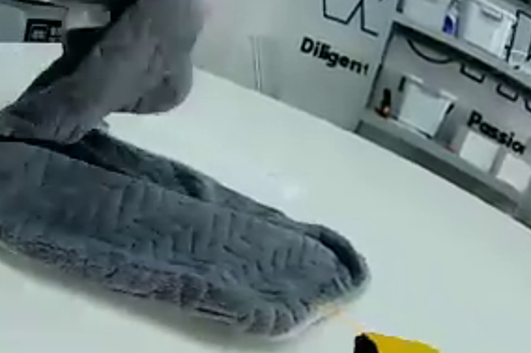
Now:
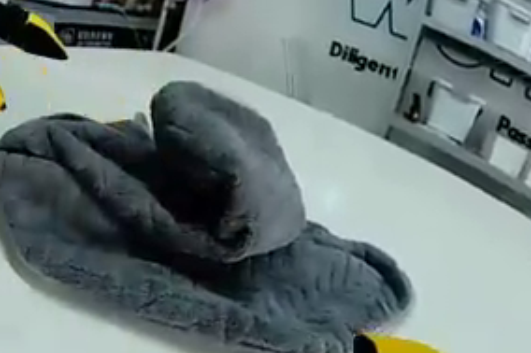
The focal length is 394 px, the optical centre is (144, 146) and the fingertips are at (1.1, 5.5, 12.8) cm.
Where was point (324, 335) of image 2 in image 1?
[275, 304]
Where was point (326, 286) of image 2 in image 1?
[282, 262]
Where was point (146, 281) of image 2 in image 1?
[109, 253]
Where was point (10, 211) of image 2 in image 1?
out of view
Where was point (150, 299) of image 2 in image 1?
[111, 270]
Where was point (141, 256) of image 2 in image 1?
[104, 230]
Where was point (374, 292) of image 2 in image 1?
[330, 270]
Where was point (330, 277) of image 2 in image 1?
[286, 254]
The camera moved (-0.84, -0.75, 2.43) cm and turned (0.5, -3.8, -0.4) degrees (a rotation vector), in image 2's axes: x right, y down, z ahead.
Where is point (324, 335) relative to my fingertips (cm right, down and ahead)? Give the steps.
In image 1: (275, 304)
Lens distortion: too large to triangulate
Depth by eye ≈ 21.4 cm
Right of the camera ≈ 11.6 cm
Down from the camera ≈ 12.2 cm
Offset = (right, down, depth) - fingertips = (11.6, 12.2, 21.4) - (1.1, 5.5, 12.8) = (10.5, 6.7, 8.6) cm
Would closing now pinch that exact spot? no
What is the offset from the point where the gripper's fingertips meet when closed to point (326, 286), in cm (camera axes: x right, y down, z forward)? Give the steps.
In image 1: (282, 262)
Lens distortion: too large to triangulate
Depth by eye ≈ 26.8 cm
Right of the camera ≈ 14.0 cm
Down from the camera ≈ 10.8 cm
Offset = (right, down, depth) - fingertips = (14.0, 10.8, 26.8) - (1.1, 5.5, 12.8) = (12.9, 5.3, 14.0) cm
Would closing now pinch that exact spot? no
